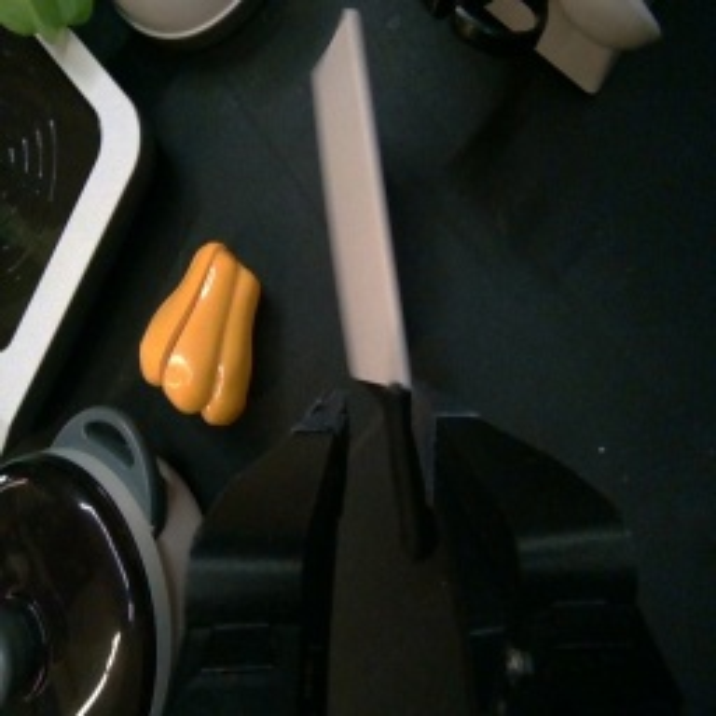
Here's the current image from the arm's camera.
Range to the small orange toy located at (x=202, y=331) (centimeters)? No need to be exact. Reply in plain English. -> Looks like 18 cm.
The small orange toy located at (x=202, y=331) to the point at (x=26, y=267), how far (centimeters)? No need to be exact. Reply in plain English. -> Roughly 11 cm.
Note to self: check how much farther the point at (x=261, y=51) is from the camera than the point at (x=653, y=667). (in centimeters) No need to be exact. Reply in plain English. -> It's 15 cm deeper.
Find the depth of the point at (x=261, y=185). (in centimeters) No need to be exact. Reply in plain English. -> Looks like 22 cm.
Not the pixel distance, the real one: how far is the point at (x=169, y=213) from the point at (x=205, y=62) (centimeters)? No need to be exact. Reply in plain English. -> My estimate is 6 cm.
